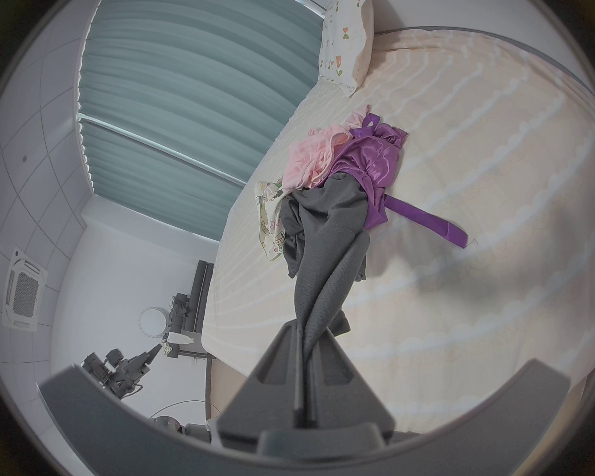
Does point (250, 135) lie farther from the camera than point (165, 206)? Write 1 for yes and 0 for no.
0
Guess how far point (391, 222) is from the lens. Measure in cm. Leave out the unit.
21.9
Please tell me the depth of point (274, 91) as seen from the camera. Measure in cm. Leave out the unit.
110.1
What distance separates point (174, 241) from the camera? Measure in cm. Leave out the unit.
248.8
